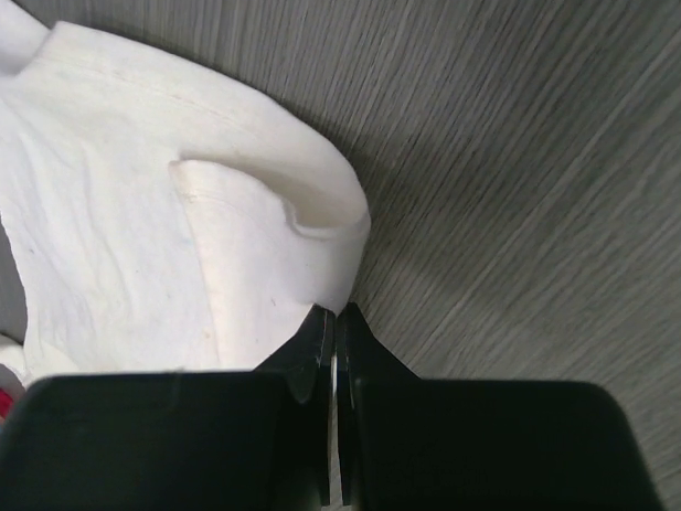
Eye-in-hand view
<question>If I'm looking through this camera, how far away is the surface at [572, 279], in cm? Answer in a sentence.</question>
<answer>The camera is separated from the surface at [572, 279] by 14.5 centimetres.</answer>
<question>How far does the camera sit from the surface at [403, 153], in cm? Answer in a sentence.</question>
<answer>Seen from the camera, the surface at [403, 153] lies at a depth of 15.6 centimetres.</answer>
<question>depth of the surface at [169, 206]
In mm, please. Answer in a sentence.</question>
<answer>Relative to the camera, the surface at [169, 206] sits at a depth of 232 millimetres.</answer>
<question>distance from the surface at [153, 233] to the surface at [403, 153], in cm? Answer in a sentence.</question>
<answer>Measured point to point, the surface at [153, 233] and the surface at [403, 153] are 16.3 centimetres apart.</answer>
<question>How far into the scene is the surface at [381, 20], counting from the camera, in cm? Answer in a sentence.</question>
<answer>From the lens, the surface at [381, 20] is about 13.9 centimetres away.</answer>
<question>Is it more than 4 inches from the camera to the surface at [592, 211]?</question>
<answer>Yes</answer>
